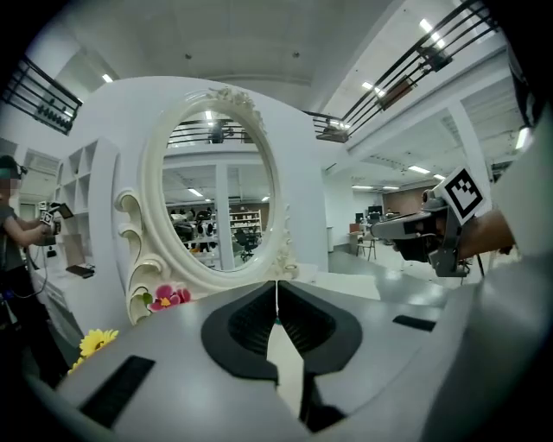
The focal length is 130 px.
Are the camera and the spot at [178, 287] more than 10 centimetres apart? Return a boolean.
True
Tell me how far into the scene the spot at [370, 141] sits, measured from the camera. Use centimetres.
Roughly 221.2 centimetres from the viewpoint.
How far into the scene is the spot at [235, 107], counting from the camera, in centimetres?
Around 38.1 centimetres.
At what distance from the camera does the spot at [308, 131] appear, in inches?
Approximately 39.7 inches.
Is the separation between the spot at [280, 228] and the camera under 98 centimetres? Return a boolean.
True
